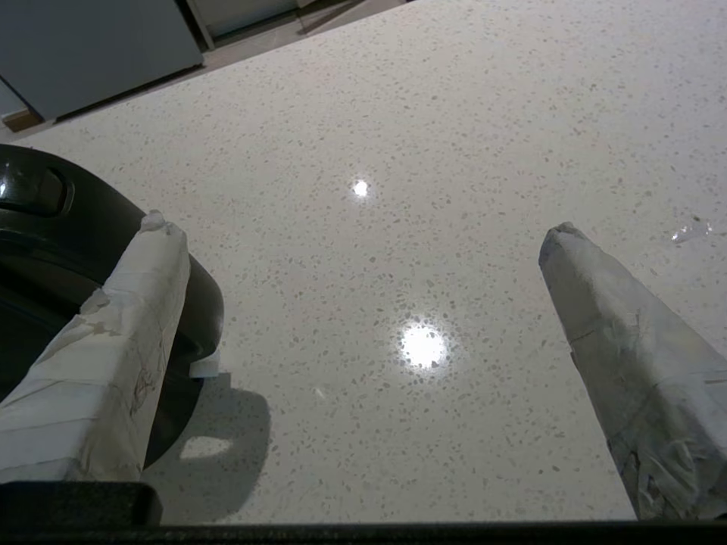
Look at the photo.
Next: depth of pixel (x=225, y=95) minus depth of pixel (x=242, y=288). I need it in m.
0.093 m.
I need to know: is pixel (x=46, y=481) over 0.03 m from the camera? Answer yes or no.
Yes.
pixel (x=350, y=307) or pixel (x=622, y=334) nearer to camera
Pixel (x=622, y=334).
